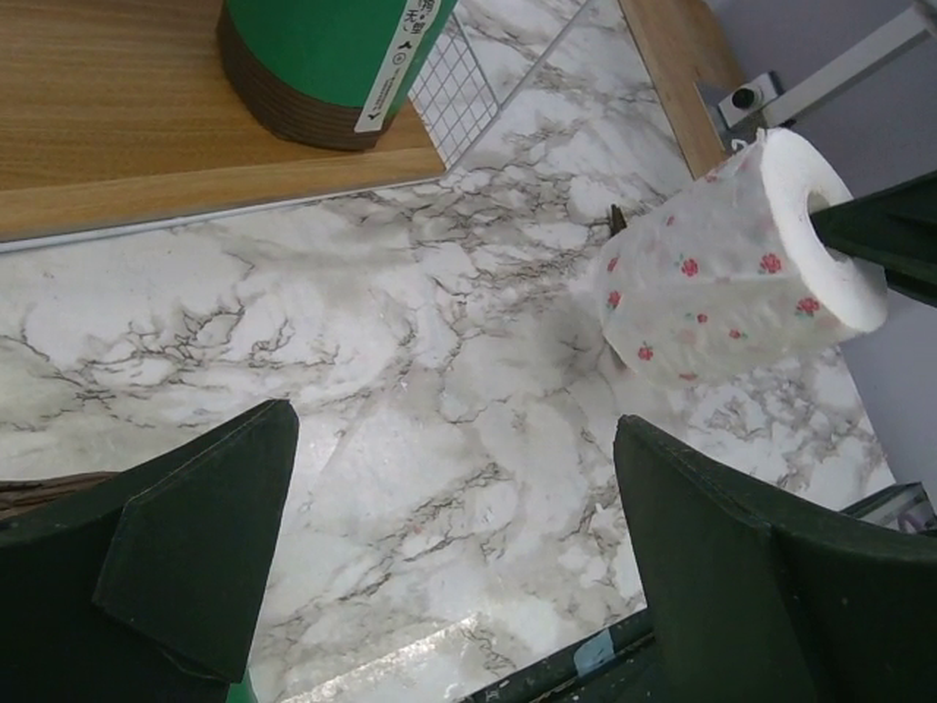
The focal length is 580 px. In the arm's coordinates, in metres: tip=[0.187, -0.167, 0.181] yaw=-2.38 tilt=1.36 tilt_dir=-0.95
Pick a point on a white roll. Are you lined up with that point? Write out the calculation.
White roll: pixel (718, 286)
Going straight down, the gripper lands at: (269, 522)
Error right in the picture: about 0.162 m
Error up in the picture: about 0.106 m
Picture right, in the arm's axes = (cos(yaw), sin(yaw)) = (cos(-2.38), sin(-2.38)) = (-0.724, -0.690)
Picture up, in the arm's axes = (-sin(yaw), cos(yaw)) = (0.690, -0.724)
Move = error right * picture right + error up * picture up = 0.162 * (-0.724, -0.690) + 0.106 * (0.690, -0.724) = (-0.044, -0.189) m
Target = tip + move = (0.187, -0.167) + (-0.044, -0.189) = (0.143, -0.356) m
Distance to move = sqrt((-0.044)^2 + (-0.189)^2) = 0.194 m
Lined up (within 0.02 m)? 0.194 >= 0.02, so no
